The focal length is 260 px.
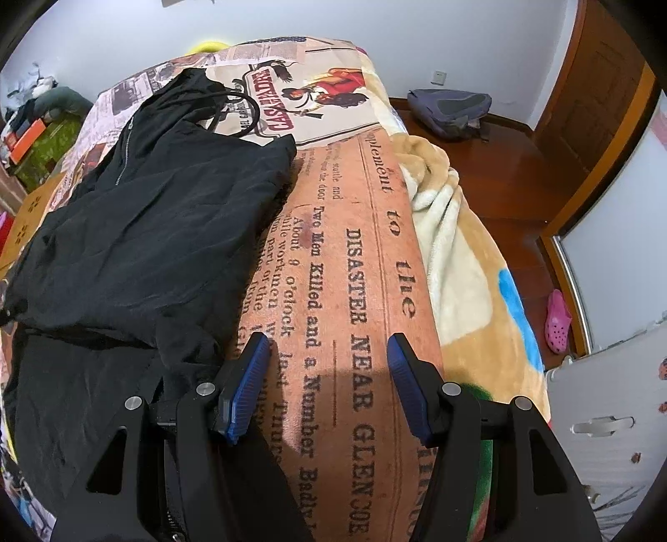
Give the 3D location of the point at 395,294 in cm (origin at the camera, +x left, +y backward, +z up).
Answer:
(-3.8, -13.7, -1.0)

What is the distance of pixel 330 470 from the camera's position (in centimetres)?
8.7

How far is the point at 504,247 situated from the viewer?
2.676 ft

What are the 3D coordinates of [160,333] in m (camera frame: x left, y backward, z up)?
(0.081, -0.105, -0.028)

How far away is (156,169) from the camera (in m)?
0.241

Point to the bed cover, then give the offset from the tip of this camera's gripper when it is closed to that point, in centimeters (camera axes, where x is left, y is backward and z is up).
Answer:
[359,292], offset (-1.7, -0.9, 2.8)

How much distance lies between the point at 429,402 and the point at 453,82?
1736mm

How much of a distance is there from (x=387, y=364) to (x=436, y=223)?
13.9 centimetres

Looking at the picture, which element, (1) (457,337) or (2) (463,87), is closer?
(1) (457,337)

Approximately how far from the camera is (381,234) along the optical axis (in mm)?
162

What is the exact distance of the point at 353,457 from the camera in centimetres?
8.9

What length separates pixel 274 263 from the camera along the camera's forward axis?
0.154 m

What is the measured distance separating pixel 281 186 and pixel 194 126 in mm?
179

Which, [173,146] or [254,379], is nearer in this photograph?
[254,379]

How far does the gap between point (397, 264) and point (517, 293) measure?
14.1 cm

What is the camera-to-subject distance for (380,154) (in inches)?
8.90

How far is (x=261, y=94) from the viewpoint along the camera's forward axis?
388mm

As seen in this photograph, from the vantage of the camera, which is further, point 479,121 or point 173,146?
point 479,121
